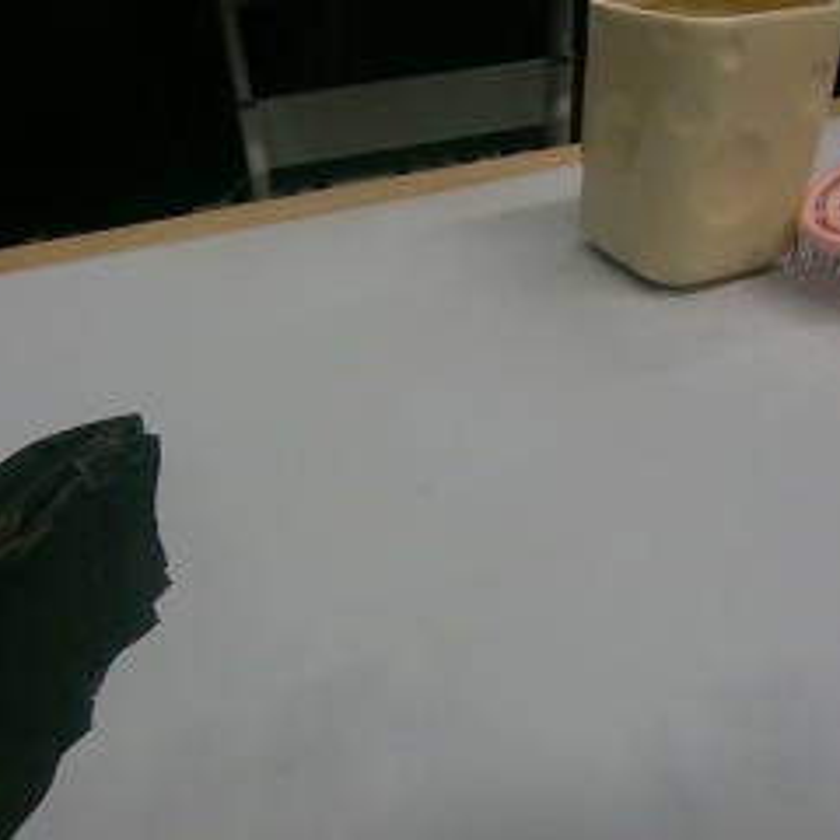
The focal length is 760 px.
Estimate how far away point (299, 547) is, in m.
0.22
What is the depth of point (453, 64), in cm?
181.3
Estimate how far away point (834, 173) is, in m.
0.33
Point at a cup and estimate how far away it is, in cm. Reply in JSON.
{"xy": [708, 92], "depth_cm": 28.4}
